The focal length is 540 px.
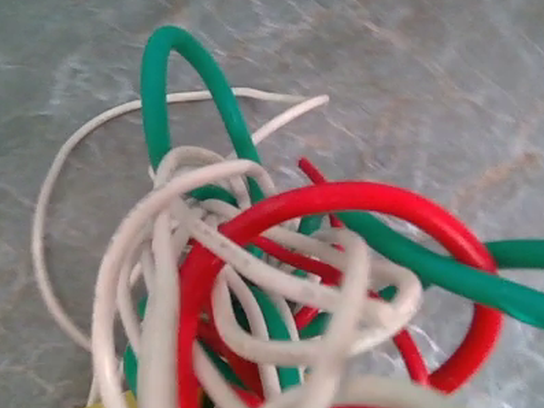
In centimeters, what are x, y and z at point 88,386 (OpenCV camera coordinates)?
(-3.7, 3.7, 10.5)

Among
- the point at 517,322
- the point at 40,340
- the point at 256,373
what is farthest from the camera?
the point at 517,322

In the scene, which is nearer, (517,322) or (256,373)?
(256,373)

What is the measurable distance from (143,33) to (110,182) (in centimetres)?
3.6

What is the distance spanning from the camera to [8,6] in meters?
0.117

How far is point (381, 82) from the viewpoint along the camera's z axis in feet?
0.430

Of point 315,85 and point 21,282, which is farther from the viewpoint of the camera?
point 315,85

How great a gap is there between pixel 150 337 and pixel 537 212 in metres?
0.109

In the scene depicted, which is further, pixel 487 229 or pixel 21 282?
pixel 487 229

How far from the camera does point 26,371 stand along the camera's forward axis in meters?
0.103

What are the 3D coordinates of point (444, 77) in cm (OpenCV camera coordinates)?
(4.2, -3.1, 13.5)

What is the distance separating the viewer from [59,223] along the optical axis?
110 mm

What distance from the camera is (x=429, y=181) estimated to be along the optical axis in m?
0.129

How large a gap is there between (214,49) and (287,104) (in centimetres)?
2.1

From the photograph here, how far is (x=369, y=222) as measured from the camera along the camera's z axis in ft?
0.221

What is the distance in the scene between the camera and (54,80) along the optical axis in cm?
11.6

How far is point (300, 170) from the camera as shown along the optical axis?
0.123 metres

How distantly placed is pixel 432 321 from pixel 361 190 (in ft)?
0.238

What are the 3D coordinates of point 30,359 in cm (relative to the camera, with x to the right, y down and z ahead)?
(-4.8, 3.1, 10.4)

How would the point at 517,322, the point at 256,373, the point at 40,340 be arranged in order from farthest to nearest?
1. the point at 517,322
2. the point at 40,340
3. the point at 256,373

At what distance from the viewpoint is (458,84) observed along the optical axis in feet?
0.443

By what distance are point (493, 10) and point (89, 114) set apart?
0.104 meters
